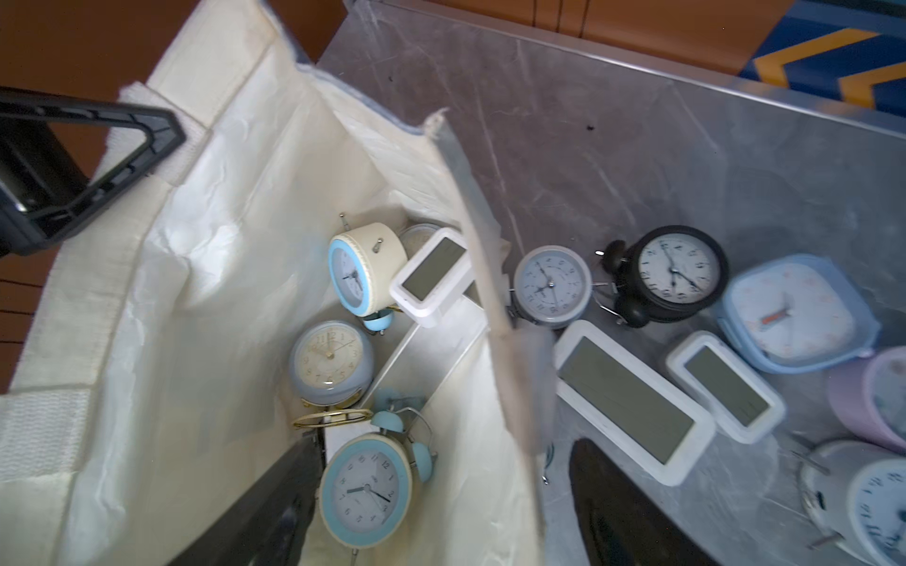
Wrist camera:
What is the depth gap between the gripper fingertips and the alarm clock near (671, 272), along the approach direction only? Approx. 22.3 cm.
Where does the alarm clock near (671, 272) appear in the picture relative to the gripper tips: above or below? Above.
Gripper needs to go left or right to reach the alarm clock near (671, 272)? Right.
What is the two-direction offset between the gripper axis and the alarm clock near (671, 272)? 22.4 cm right and 4.9 cm down.
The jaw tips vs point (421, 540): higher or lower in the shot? Higher.
